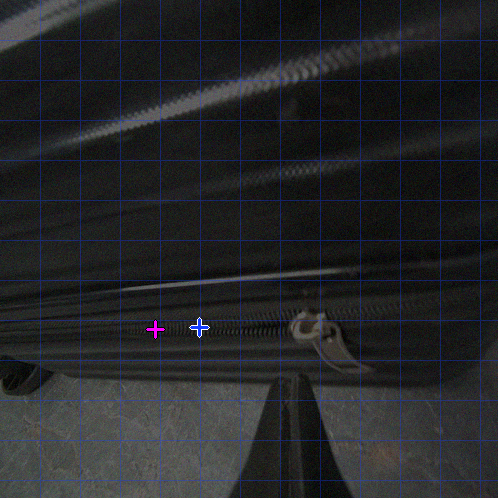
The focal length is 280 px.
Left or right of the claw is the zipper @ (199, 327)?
left
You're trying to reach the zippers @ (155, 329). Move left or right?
left
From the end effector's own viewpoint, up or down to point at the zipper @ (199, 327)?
up
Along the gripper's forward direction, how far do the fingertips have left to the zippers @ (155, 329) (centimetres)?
2.4
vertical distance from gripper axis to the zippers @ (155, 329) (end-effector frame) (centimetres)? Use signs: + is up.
+0.7
